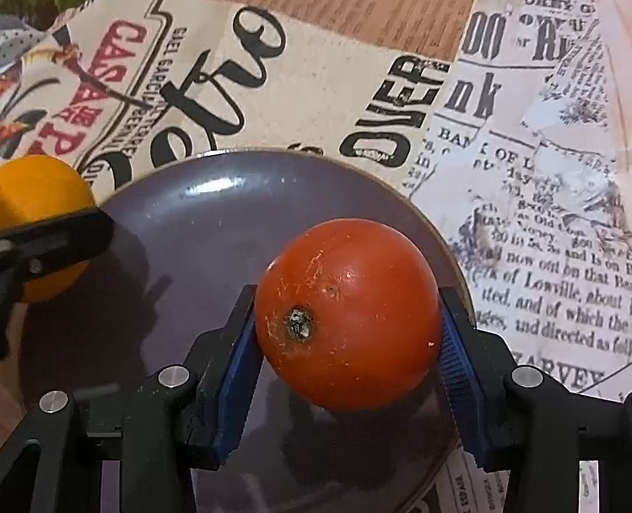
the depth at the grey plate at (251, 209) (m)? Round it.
0.20 m
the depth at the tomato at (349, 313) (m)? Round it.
0.09 m
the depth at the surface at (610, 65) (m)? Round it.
0.22 m
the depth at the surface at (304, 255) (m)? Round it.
0.10 m
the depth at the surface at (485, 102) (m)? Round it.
0.25 m
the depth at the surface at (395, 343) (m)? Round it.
0.09 m
